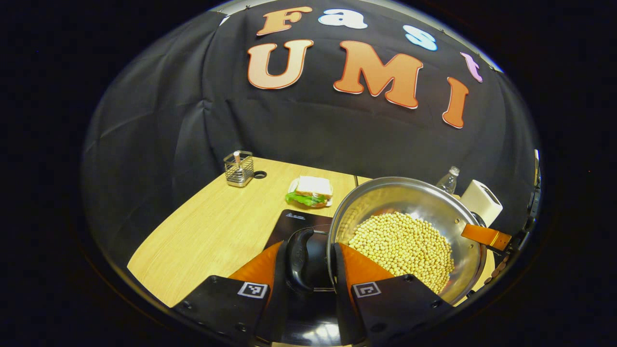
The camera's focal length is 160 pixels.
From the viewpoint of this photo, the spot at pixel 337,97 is 50.6 cm away.
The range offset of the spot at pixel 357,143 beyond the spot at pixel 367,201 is 33.8 cm.
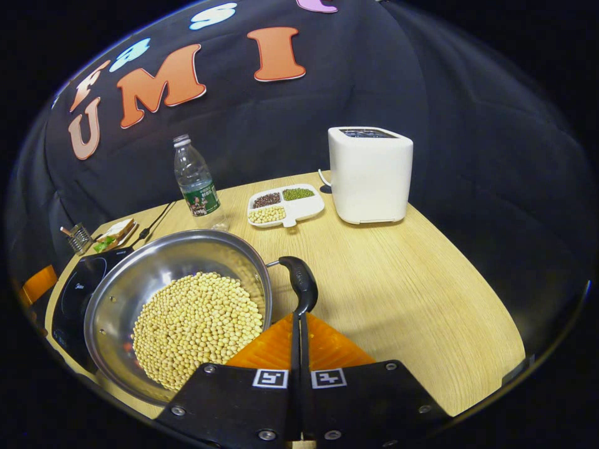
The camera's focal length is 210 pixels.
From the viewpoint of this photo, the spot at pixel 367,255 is 26.4 cm away.
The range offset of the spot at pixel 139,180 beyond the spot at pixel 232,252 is 30.0 cm.
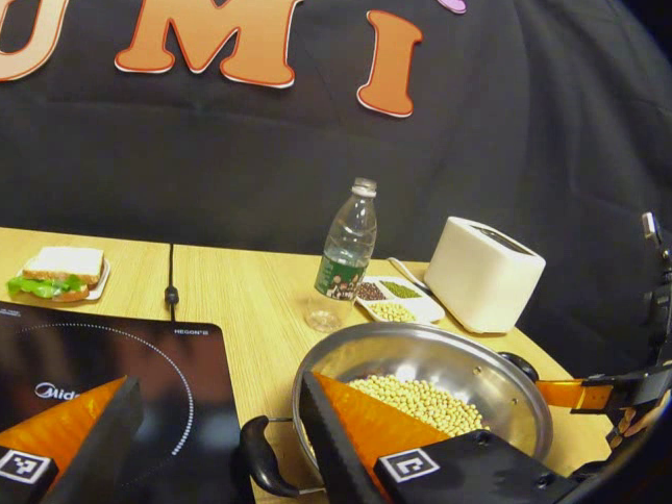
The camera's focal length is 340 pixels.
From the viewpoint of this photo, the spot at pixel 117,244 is 52.5 cm away.
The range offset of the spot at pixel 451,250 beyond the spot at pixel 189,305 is 17.8 cm.
